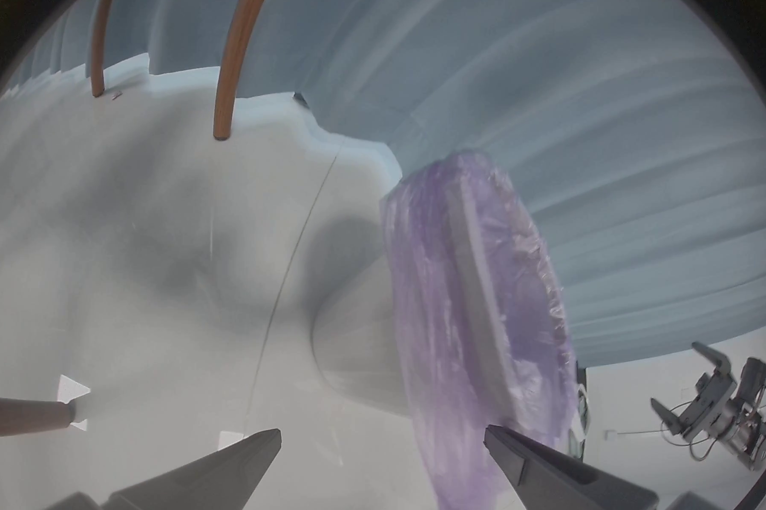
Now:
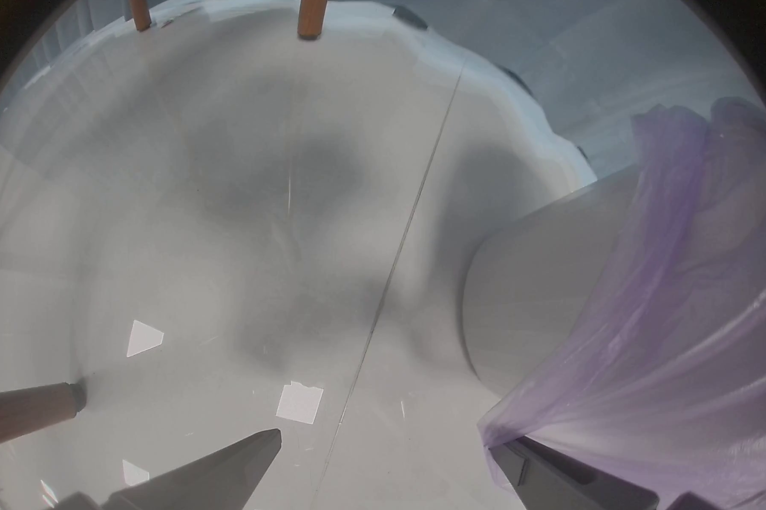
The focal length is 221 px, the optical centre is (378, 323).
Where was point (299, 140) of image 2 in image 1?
[212, 234]
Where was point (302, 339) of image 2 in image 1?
[220, 363]
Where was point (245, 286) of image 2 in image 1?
[184, 333]
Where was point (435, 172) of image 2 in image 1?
[304, 246]
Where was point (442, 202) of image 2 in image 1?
[307, 267]
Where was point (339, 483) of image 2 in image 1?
hidden
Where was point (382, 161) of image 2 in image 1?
[266, 244]
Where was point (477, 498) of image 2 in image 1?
[370, 474]
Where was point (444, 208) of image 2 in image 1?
[309, 271]
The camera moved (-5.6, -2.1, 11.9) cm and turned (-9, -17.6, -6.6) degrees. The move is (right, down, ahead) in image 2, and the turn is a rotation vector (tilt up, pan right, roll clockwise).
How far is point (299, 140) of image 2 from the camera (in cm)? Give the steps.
In image 1: (212, 234)
Lens distortion: too large to triangulate
Depth by eye: about 15.0 cm
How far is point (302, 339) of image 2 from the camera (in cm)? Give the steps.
In image 1: (220, 363)
Lens distortion: too large to triangulate
Depth by eye: about 15.4 cm
